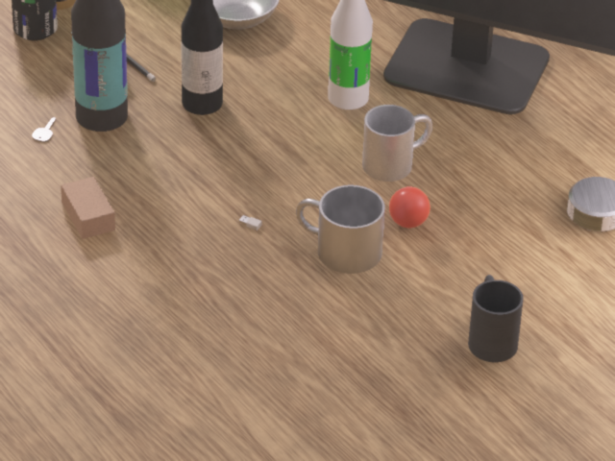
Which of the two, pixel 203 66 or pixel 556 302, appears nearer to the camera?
pixel 556 302

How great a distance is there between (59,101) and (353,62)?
435mm

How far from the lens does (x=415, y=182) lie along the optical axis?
3.588 metres

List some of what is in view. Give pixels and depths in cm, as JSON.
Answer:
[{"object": "box", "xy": [87, 207], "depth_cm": 347.9}, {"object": "ball", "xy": [409, 207], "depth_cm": 347.6}]

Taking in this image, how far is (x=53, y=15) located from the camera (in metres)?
3.797

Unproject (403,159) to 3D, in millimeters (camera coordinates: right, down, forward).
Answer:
(135, -99, 3570)

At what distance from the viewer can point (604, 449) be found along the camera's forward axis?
3207 mm

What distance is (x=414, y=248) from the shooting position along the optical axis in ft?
11.431

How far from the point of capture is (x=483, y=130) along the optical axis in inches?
144.91

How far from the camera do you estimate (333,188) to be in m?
3.447

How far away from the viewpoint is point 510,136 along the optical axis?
3.671m

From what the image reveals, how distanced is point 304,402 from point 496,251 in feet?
1.307

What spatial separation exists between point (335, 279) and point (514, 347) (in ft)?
0.896

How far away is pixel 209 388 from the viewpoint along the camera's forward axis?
3.271m

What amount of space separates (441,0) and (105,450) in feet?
3.059

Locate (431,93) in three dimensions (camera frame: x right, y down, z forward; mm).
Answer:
(183, -201, 3732)

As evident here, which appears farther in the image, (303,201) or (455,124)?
(455,124)
